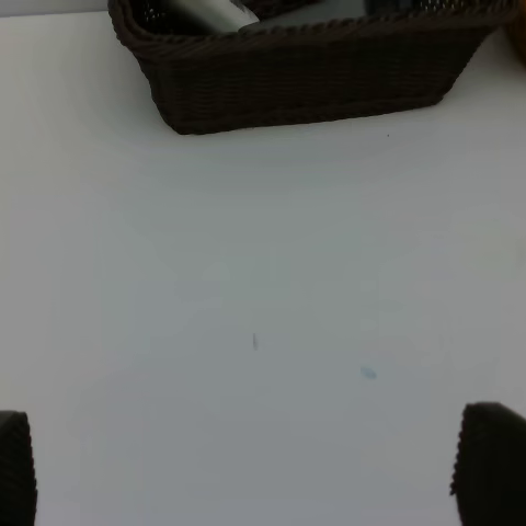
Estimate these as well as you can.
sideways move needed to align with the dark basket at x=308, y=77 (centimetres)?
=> Right by 6.1 centimeters
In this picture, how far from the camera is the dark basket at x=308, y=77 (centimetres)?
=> Approx. 50.4 centimeters
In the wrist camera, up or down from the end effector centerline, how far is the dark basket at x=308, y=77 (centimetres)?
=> Up by 1.1 centimeters
